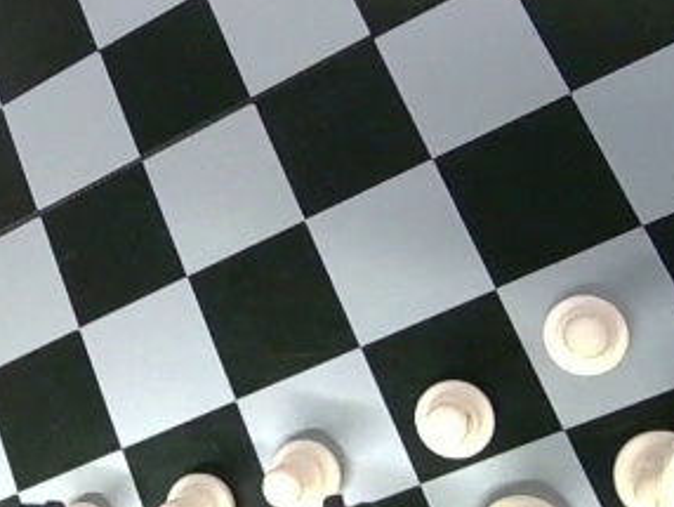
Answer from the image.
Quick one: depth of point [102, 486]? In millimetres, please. 219 millimeters
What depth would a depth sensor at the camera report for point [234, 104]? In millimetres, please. 221 millimeters
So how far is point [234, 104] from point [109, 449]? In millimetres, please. 89 millimeters
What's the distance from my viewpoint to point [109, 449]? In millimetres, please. 219 millimeters
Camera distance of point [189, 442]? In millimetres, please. 215 millimeters
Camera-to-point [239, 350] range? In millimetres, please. 215 millimeters
